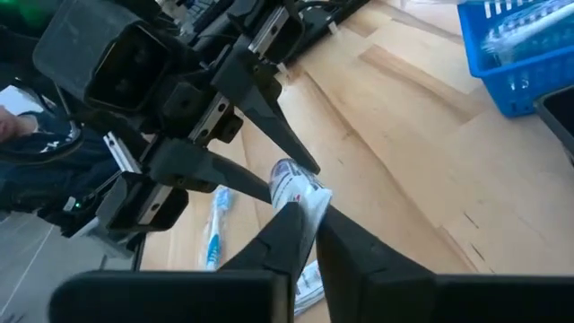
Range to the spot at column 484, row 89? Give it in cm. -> Its depth is about 24.6 cm.
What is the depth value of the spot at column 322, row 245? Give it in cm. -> 9.3 cm.
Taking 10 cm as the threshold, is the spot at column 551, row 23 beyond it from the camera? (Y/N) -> Y
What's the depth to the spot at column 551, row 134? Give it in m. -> Around 0.194 m.
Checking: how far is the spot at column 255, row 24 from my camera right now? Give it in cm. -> Looks like 18.3 cm.
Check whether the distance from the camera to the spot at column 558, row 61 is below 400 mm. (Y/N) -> Y
